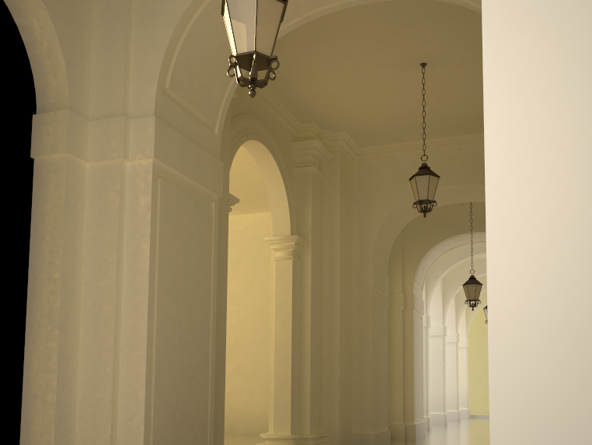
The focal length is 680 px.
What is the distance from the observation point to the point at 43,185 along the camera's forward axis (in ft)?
22.4

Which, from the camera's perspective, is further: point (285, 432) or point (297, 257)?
point (297, 257)

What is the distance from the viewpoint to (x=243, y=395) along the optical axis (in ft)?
65.3

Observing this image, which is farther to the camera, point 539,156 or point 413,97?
point 413,97

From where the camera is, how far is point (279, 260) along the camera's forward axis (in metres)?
13.2

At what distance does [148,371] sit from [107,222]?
60.0 inches

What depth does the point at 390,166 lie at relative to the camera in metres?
15.1

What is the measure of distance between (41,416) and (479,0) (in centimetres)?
595

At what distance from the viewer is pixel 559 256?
3.43 feet

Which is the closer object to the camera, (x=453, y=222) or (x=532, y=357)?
(x=532, y=357)

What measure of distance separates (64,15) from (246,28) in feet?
9.92

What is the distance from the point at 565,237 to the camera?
105 centimetres

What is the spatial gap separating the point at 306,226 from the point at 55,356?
770 cm

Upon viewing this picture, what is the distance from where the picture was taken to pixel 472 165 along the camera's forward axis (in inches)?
568

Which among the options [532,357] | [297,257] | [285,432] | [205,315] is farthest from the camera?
[297,257]

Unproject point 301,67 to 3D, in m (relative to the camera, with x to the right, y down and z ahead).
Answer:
(0.10, -2.51, 11.68)

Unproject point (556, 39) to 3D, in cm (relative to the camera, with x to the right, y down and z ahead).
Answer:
(42, -29, 113)

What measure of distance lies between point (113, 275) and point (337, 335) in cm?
760

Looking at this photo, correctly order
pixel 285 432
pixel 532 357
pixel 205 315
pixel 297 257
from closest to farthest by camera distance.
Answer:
pixel 532 357, pixel 205 315, pixel 285 432, pixel 297 257

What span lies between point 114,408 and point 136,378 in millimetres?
349

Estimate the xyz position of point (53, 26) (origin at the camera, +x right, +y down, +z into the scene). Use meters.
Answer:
(-2.30, -1.82, 6.85)

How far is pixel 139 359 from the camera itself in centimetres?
646

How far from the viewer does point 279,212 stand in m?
13.2
